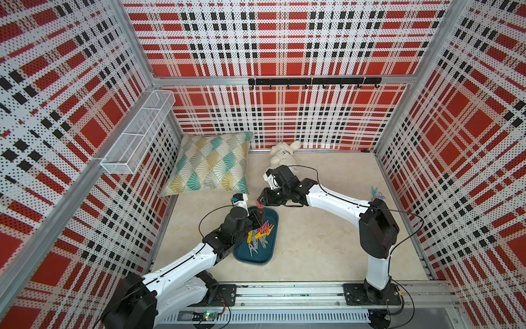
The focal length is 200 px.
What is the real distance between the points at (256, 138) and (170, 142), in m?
0.483
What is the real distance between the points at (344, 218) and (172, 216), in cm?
80.9
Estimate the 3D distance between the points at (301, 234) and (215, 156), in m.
0.549
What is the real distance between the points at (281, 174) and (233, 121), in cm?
59.4
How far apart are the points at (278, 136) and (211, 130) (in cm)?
39.9
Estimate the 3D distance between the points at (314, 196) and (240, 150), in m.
0.574
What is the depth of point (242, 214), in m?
0.631
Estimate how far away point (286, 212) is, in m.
0.980
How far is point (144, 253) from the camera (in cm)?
86.6
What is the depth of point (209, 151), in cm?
99.9
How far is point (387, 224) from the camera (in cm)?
50.8
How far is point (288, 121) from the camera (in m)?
1.137
